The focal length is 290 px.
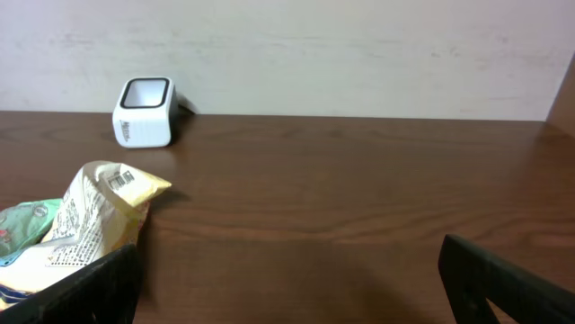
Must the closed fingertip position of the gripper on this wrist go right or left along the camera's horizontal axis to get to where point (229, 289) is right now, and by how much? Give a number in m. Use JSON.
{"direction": "left", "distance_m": 0.050}

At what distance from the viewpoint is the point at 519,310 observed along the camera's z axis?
2.50 inches

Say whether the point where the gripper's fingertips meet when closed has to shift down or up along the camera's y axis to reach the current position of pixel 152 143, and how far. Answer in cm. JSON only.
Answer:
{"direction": "up", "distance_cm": 6.3}

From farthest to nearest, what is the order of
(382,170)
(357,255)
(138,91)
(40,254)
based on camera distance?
(138,91) > (382,170) > (357,255) > (40,254)

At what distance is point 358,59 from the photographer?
1.757 ft

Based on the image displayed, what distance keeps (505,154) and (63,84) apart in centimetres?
82.6

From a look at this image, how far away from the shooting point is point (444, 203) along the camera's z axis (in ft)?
1.195

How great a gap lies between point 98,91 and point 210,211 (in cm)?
42.4

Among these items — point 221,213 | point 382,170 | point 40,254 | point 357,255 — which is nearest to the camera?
point 40,254

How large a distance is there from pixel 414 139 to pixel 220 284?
406 mm

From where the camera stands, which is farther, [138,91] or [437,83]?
[437,83]

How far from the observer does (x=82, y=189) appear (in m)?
0.268

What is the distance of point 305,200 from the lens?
370 mm

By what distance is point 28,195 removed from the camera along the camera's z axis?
37.5 cm

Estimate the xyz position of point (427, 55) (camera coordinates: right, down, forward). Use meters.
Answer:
(0.259, -0.191, 0.526)

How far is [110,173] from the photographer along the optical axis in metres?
0.308

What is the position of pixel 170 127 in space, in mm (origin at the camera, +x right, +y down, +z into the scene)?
(-185, -54, 469)

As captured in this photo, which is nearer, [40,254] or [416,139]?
[40,254]

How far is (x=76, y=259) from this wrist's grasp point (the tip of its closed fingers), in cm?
19.1

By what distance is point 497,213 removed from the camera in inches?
13.71

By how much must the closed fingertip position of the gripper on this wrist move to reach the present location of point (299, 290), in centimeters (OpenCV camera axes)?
(1.4, 8.2, 16.8)

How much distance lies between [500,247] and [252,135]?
384mm

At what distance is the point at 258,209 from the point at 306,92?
11.74 inches

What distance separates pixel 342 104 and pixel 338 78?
0.175 feet

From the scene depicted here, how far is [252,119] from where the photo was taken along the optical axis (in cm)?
57.9

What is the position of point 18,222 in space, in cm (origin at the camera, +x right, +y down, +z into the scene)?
(-27.1, 6.3, 29.3)

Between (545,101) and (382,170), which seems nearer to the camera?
(382,170)
